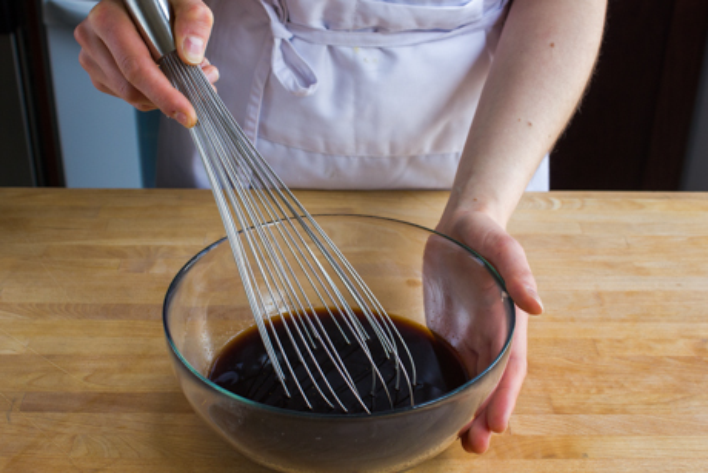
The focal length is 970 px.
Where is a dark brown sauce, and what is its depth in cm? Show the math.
Position in the image: (268, 389)
Edges: (210, 370), (465, 370)
Apparent size = 465 − 210 = 255 px
True size ≈ 16.4 cm
Distance from the camera = focal length × true size ÷ apparent size = 970 × 16.4 ÷ 255 = 62.4 cm
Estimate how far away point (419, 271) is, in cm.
72.0
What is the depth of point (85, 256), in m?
0.878
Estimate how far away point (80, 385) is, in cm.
71.1
